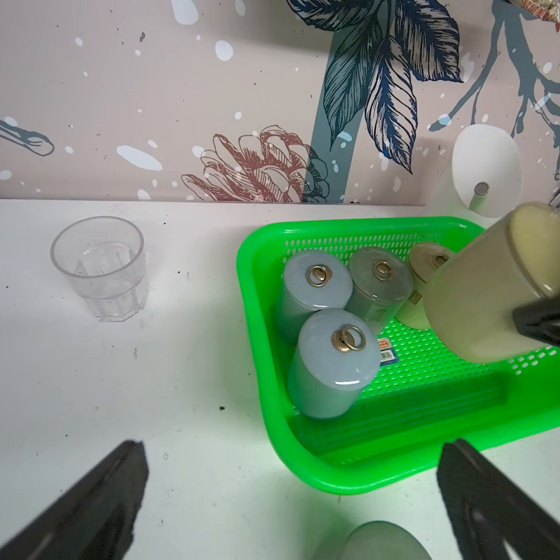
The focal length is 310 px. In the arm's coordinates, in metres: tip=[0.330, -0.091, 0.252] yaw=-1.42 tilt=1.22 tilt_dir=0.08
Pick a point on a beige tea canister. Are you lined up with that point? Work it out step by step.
Beige tea canister: pixel (497, 286)
Where the gripper would land, going straight down: (242, 538)
Offset right in the image ≈ 0.122 m
Offset up in the image ≈ 0.091 m
Image right, in the arm's axes = (cos(yaw), sin(yaw)) = (cos(-1.42), sin(-1.42)) = (0.150, -0.989)
Image up, in the arm's axes = (-sin(yaw), cos(yaw)) = (0.989, 0.150)
Move = offset right × image right + offset up × image up = 0.122 × (0.150, -0.989) + 0.091 × (0.989, 0.150) = (0.108, -0.107) m
New position = tip + move = (0.330, -0.091) + (0.108, -0.107) = (0.438, -0.198) m
Distance to move = √(0.108² + (-0.107)²) = 0.152 m
Lined up (within 0.02 m)? 0.152 ≥ 0.02, so no
